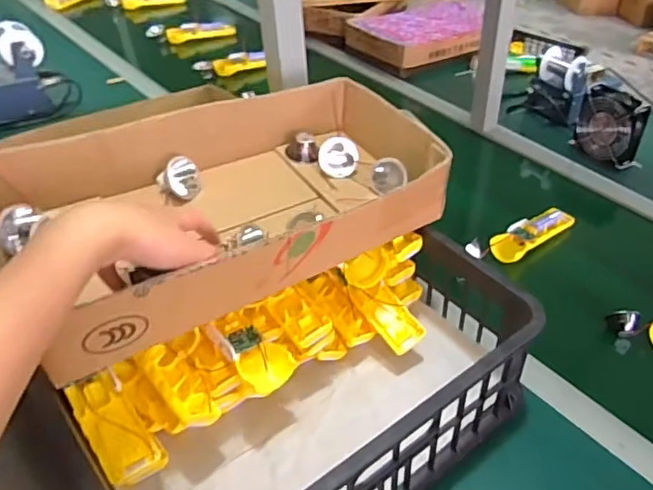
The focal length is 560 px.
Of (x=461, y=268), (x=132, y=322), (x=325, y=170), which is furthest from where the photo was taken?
(x=325, y=170)

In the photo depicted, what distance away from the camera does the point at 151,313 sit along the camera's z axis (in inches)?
18.76

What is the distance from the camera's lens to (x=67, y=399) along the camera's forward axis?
0.53 m

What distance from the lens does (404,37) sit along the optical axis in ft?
4.31

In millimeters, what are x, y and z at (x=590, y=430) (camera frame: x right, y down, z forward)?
(289, 203, 564)

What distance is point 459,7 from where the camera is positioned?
58.51 inches

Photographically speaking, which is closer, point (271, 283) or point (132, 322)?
point (132, 322)

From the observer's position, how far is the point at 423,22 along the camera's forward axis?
1393 mm

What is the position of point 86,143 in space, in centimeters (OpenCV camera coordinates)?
(-22.3, -9.5, 60.2)

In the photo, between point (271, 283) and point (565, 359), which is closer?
point (271, 283)

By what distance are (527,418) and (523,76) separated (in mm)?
815

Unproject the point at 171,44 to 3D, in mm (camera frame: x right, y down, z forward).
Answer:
(-356, -477, 1486)

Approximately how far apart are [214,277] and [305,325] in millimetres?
133

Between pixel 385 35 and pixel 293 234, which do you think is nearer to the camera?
pixel 293 234

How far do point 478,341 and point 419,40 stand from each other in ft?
2.94

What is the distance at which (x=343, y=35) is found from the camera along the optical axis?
141.3cm

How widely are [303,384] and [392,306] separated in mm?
131

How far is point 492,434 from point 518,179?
79.9 centimetres

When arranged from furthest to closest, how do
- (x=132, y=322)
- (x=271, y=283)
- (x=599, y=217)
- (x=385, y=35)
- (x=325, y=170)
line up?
(x=385, y=35)
(x=599, y=217)
(x=325, y=170)
(x=271, y=283)
(x=132, y=322)

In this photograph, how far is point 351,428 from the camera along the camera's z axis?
57.9 centimetres

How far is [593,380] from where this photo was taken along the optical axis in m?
0.71

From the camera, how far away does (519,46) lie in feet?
6.16

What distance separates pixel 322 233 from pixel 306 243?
0.02m
